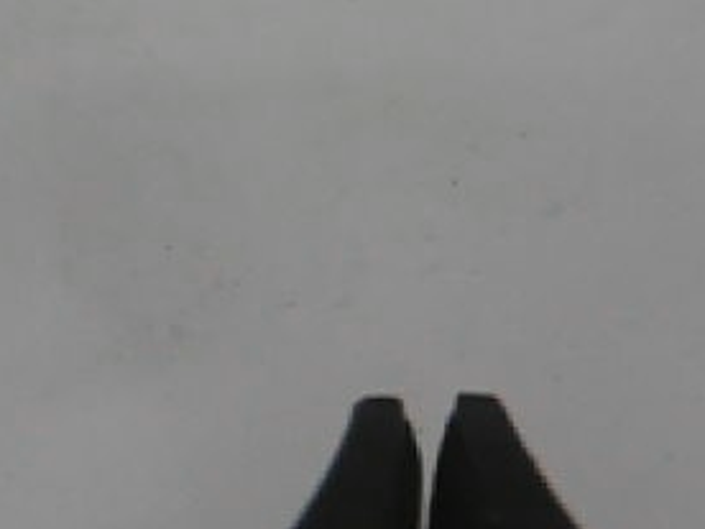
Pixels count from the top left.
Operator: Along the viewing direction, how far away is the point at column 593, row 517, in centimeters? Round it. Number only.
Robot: 15
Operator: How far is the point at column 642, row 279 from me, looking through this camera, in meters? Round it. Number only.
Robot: 0.15
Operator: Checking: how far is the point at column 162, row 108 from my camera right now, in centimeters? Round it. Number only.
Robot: 17
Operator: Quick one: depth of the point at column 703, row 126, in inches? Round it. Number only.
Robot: 6
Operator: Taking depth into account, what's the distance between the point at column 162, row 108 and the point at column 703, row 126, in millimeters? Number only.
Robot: 70
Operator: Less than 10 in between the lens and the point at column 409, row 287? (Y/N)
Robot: Y
